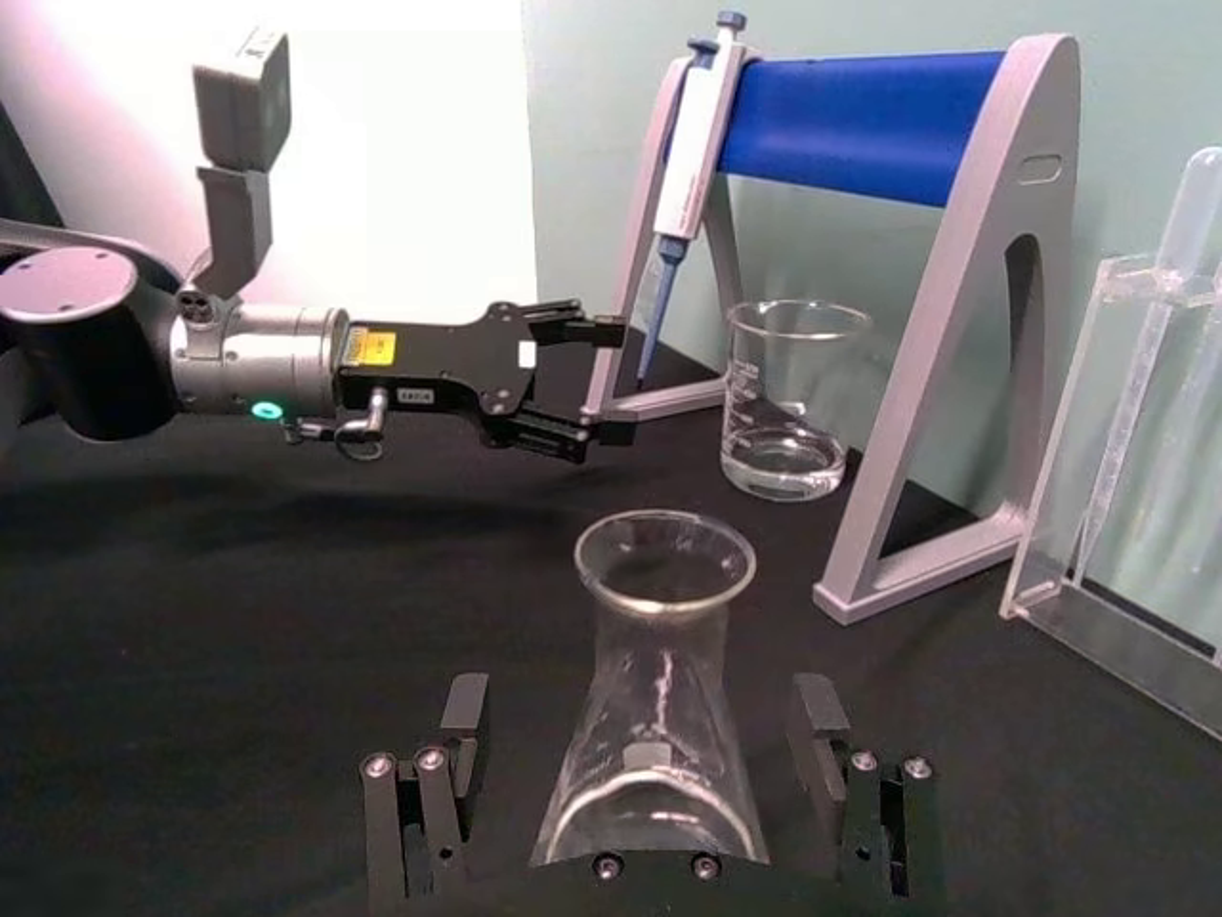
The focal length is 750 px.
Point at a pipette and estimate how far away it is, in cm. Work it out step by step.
Location: (711, 81)
Edge pixels: (659, 194), (706, 203)
Apparent size = √((706 - 659)² + (203 - 194)²) = 48 px
Actual size ≈ 3.1 cm
Distance = focal length × actual size / apparent size = 750 × 3.1 / 48 = 48.4 cm
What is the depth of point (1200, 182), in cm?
29.4
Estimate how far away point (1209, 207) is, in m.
0.297
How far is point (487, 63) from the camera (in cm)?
99.6
